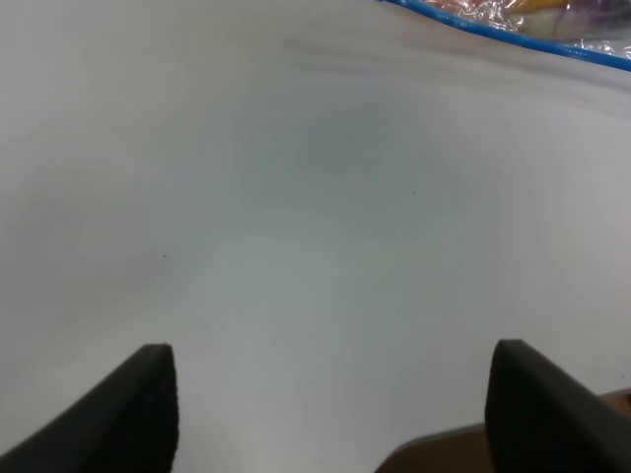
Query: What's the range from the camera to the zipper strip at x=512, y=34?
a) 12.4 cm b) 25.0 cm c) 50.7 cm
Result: c
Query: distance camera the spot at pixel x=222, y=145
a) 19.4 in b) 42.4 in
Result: a
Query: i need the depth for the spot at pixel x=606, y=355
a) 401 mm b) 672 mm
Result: a
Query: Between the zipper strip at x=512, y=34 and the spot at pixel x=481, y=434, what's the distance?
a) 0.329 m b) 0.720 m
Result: a
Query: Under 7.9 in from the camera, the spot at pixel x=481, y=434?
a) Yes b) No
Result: b
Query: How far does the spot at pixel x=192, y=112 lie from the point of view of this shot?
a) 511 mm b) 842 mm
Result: a
